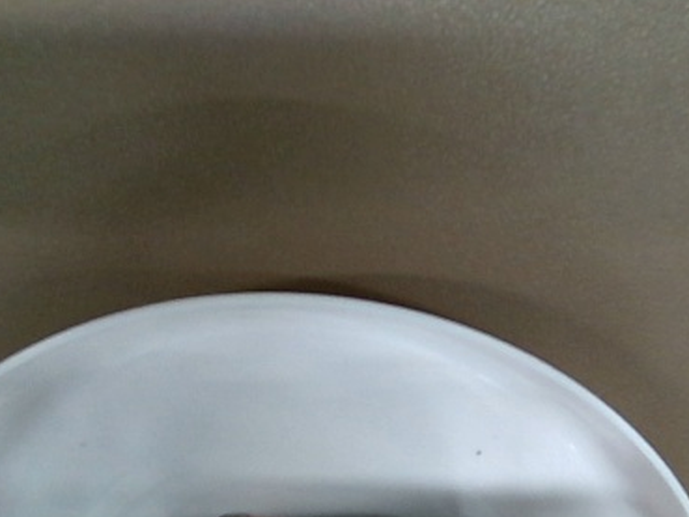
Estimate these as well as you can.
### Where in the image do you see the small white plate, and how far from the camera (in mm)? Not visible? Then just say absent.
(275, 364), 139 mm

